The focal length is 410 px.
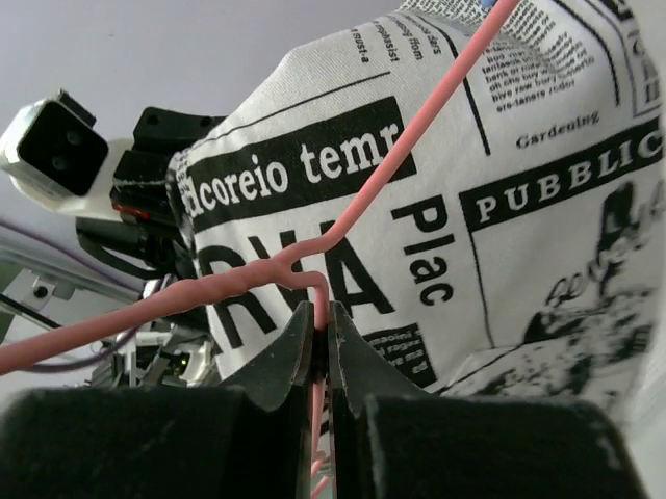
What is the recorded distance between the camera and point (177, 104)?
71.0 cm

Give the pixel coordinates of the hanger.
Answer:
(416, 123)

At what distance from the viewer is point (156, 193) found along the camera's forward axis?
0.220 m

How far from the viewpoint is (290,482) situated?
6.0cm

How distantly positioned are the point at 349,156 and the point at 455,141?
4.3cm

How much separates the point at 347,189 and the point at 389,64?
5.2cm

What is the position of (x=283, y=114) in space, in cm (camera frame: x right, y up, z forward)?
(-2.1, 5.8, 17.0)

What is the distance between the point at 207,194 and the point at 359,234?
3.03 inches

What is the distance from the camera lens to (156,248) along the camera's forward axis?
309 millimetres

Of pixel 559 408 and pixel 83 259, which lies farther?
pixel 83 259

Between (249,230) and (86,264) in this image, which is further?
(86,264)

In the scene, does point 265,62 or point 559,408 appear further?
point 265,62

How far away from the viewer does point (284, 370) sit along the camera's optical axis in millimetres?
85

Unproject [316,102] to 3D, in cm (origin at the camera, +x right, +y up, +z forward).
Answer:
(-0.7, 6.1, 16.5)

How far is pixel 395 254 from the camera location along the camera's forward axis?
0.185m

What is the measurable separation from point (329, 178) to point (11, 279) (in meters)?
0.844

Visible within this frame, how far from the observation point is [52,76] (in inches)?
25.44

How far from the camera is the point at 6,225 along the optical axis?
741 millimetres
